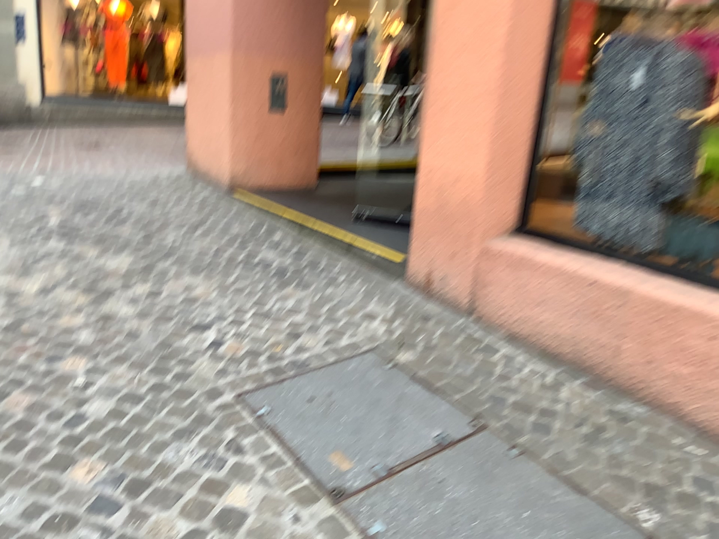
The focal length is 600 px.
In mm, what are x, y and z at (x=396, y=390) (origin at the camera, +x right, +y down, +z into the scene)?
(174, 494, 2445)

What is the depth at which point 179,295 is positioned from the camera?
3.19m

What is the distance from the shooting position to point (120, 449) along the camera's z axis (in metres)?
2.04

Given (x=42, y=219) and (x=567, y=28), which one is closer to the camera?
(x=567, y=28)

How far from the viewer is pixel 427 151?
3221 mm

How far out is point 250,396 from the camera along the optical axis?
2.36 metres

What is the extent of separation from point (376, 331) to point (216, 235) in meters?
1.63

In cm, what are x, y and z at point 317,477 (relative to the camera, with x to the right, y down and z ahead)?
(-12, 68, 195)

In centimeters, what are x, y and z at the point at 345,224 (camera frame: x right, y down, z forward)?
(-6, -32, 423)

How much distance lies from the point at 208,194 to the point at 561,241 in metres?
3.02

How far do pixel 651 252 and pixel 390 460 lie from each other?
75.6 inches

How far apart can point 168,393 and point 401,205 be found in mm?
2565

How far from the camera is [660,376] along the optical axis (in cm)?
240

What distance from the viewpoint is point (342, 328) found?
9.62ft

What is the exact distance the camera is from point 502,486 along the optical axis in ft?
6.42

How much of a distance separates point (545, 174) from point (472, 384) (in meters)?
1.24

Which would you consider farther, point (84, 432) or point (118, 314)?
point (118, 314)

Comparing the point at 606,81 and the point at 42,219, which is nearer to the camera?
the point at 606,81

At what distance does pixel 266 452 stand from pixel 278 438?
8cm

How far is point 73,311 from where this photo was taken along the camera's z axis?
2.96 m

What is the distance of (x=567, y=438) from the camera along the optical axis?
2.20 m

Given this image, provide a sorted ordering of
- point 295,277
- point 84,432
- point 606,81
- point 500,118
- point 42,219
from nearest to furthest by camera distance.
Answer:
1. point 84,432
2. point 500,118
3. point 606,81
4. point 295,277
5. point 42,219

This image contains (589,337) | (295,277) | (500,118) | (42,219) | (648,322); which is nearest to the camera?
(648,322)
